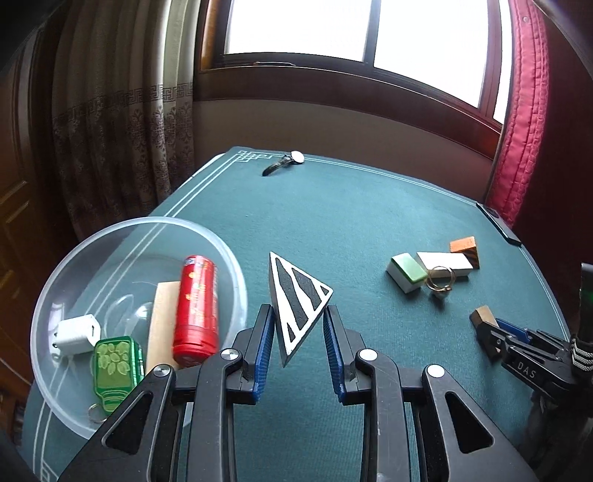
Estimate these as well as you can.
pixel (326, 281) depth from viewpoint (inches) ... 9
distance pixel (408, 145) to pixel (325, 227) (inches) ... 21
closer one (pixel (429, 347), pixel (193, 216)) ... pixel (429, 347)
farther of pixel (408, 145) and pixel (325, 227) ... pixel (408, 145)
pixel (306, 413) depth (inches) ... 5
line length pixel (326, 281) to pixel (457, 313) (inches) ... 6
